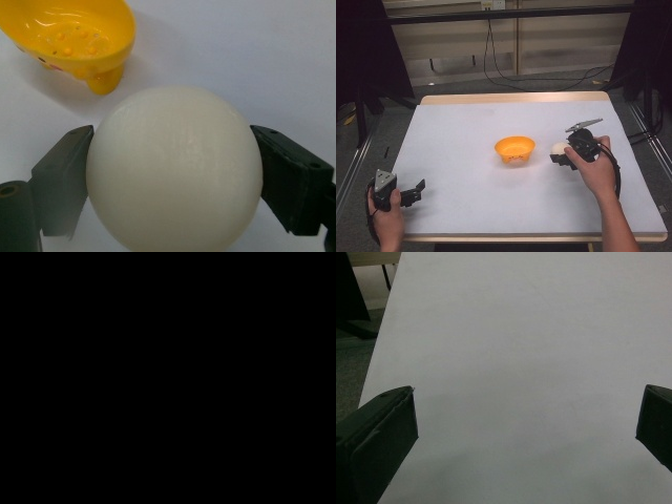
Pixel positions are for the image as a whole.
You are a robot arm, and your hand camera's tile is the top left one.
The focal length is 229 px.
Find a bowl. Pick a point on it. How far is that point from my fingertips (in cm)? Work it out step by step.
Where the fingertips would meet: pixel (168, 139), depth ≈ 11.2 cm
Bowl: pixel (66, 33), depth ≈ 20.0 cm
Ahead = object depth − fingertip depth = 20.0 − 11.2 = 8.8 cm
Right of the fingertips ≈ -8.3 cm
Down from the fingertips ≈ -8.8 cm
Total distance = √(ahead² + right² + down²) = √(8.8² + (-8.3)² + (-8.8)²) = 15.0 cm
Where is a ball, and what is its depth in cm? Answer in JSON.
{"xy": [173, 167], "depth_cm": 7.1}
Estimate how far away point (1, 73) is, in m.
0.23
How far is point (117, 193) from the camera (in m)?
0.07
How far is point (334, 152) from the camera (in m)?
0.16
